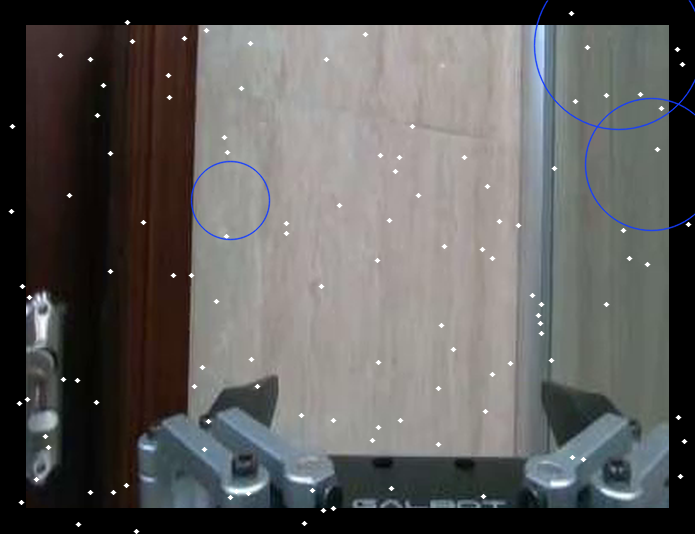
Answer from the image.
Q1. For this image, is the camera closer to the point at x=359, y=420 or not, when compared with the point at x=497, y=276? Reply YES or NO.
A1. YES

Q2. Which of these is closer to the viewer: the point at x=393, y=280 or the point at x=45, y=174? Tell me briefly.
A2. the point at x=45, y=174

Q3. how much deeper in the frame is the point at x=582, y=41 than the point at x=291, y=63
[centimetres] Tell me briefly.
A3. 14.6cm, approximately.

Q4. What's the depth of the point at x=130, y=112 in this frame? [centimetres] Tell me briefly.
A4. Estimated at 53.7cm.

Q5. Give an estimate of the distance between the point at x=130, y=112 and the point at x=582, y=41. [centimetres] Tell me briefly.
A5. I get 61.5cm.

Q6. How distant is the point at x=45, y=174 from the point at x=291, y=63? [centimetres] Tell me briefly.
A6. ~27.2cm

